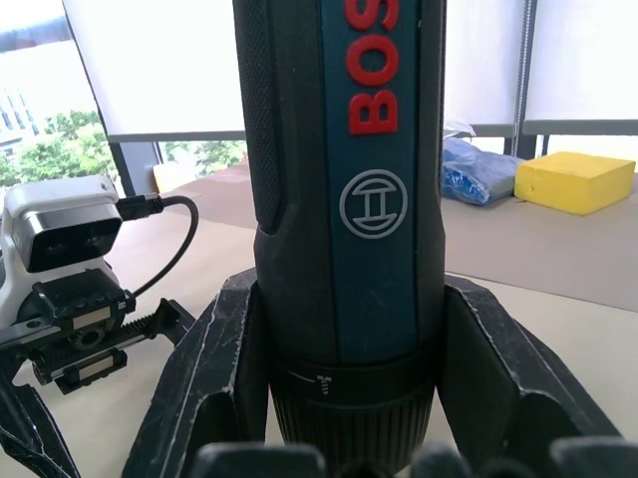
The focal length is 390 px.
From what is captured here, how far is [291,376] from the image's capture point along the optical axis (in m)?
0.076

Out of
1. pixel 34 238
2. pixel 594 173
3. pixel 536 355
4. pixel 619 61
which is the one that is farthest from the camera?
pixel 619 61

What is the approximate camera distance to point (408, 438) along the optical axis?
82mm

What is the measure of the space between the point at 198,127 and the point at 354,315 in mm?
1219

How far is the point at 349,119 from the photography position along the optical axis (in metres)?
0.061

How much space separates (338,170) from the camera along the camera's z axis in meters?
0.062

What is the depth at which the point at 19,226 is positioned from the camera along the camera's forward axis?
0.587 ft

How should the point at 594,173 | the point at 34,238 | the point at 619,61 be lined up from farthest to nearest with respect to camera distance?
the point at 619,61, the point at 594,173, the point at 34,238

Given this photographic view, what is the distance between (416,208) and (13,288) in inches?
8.74

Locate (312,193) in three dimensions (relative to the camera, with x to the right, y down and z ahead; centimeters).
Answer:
(-0.1, -0.7, 6.3)

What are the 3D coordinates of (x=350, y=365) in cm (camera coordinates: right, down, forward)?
(0.6, 2.4, 7.2)

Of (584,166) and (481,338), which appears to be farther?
(584,166)

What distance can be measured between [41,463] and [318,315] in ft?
0.477

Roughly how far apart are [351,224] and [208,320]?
0.031m

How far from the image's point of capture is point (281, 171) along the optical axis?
0.064 metres

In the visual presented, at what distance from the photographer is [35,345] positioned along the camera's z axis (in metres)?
0.187

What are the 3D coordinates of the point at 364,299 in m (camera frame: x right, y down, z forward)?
(0.008, 0.011, 0.068)

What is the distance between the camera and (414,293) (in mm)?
70

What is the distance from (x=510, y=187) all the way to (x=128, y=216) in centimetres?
48.5

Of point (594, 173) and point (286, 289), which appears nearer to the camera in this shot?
point (286, 289)

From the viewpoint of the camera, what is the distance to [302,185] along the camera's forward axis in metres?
0.063

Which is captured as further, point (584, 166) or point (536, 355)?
point (584, 166)

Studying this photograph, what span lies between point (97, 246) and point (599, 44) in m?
0.864
